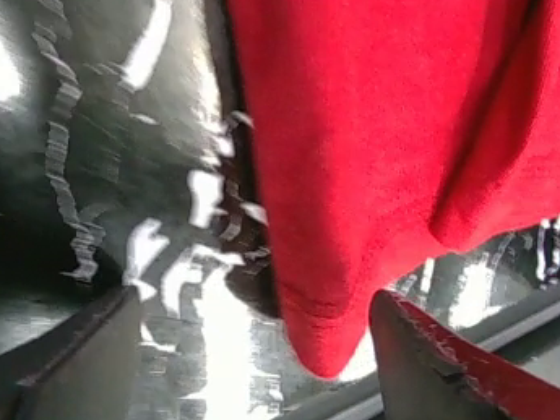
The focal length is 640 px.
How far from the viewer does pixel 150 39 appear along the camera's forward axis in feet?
0.415

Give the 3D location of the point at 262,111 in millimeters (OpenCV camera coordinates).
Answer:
(-4, -22, 140)

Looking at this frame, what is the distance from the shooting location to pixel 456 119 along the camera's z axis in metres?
0.176

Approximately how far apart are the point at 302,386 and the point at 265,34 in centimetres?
12.1

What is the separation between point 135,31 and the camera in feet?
0.407

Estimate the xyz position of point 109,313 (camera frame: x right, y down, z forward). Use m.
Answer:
(-0.034, 0.021, 0.124)

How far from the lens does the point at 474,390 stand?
0.289 ft

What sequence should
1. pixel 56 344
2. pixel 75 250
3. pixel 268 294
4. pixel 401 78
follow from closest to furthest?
1. pixel 56 344
2. pixel 75 250
3. pixel 401 78
4. pixel 268 294

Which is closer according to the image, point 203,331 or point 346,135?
point 346,135

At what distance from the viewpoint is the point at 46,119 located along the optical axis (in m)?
0.121

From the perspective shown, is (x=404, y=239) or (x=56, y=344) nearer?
(x=56, y=344)

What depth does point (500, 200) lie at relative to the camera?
0.185m

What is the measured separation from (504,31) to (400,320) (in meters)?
0.091

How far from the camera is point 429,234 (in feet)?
0.632

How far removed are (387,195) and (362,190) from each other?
15mm

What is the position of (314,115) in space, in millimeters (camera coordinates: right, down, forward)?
(7, -20, 138)

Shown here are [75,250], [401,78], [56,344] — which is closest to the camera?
[56,344]

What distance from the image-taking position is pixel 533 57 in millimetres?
166

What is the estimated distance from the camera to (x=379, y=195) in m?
0.167

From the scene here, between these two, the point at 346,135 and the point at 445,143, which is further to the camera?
the point at 445,143

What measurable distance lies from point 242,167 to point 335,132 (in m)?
0.026

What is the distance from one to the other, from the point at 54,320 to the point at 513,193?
0.136 m
